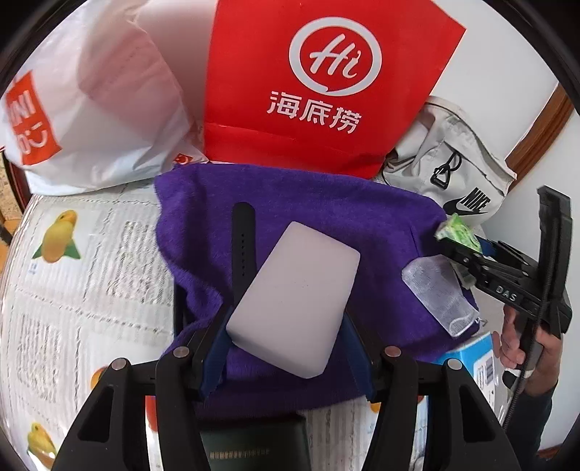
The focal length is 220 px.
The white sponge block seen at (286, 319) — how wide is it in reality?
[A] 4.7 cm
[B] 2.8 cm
[A]

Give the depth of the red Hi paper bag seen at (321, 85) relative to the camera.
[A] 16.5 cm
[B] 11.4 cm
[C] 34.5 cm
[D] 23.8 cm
[A]

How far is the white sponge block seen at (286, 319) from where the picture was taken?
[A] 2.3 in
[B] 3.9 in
[B]

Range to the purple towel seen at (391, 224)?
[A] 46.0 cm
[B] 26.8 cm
[B]

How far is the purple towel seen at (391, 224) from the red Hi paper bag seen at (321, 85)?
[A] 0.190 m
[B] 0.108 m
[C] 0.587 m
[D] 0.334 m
[A]

